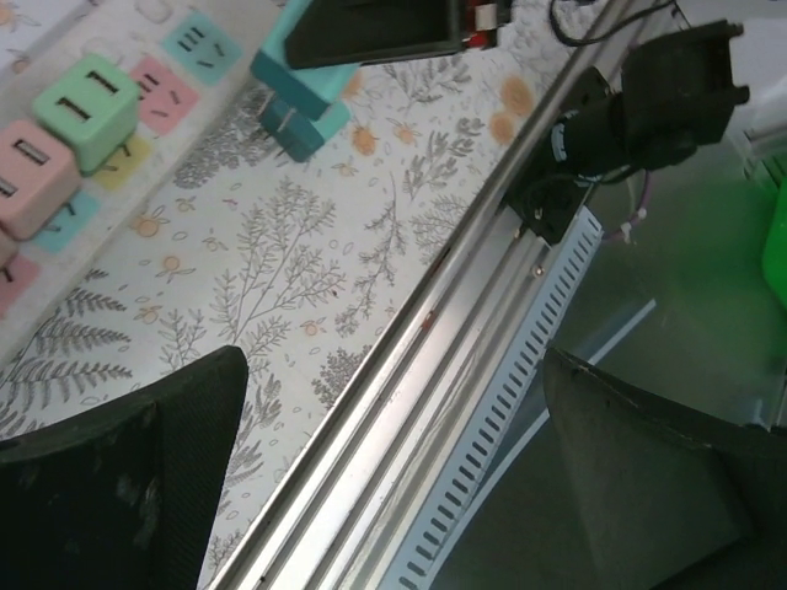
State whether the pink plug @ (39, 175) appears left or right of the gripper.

Left

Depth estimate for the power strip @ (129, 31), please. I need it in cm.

26.0 cm

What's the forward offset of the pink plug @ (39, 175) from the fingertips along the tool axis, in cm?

8.1 cm

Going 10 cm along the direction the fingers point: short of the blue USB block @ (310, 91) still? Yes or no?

Yes

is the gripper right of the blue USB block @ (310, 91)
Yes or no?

Yes

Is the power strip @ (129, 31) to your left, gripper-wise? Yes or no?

Yes

